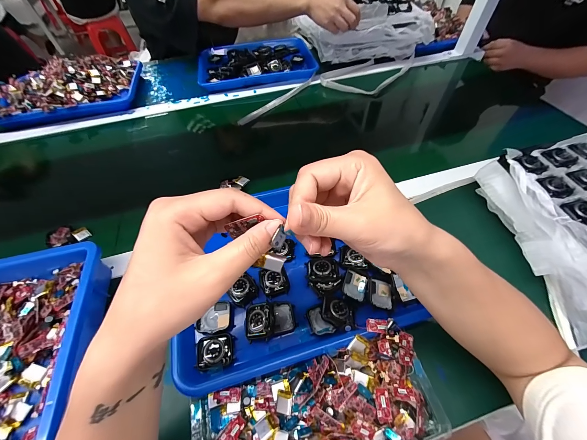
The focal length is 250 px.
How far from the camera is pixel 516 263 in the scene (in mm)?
357

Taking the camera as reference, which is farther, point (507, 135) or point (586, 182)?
point (507, 135)

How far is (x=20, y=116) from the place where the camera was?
0.594 m

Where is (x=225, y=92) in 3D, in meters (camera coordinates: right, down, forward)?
(-0.181, -0.340, 0.670)

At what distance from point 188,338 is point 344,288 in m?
0.200

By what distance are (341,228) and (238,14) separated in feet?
2.351

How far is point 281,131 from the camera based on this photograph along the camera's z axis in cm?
106.9

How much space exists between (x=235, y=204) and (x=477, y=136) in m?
1.336

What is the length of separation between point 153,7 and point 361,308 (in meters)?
0.881

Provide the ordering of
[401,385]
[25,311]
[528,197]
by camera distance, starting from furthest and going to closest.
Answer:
[528,197]
[25,311]
[401,385]

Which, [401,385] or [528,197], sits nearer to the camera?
[401,385]

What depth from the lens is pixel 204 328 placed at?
311mm

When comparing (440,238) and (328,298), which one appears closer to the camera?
(440,238)

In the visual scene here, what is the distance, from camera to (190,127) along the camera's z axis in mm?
992

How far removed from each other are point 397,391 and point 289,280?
0.169 metres

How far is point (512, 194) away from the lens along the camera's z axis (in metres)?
0.373

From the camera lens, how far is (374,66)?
72.2 cm

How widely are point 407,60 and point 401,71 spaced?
0.239ft

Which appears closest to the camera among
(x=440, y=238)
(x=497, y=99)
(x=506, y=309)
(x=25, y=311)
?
(x=440, y=238)

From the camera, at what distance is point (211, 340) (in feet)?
0.990

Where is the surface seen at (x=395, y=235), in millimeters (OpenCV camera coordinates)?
(64, 10, 159)

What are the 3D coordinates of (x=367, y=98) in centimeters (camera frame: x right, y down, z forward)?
(19.9, -32.4, 67.4)

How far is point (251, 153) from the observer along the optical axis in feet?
3.560
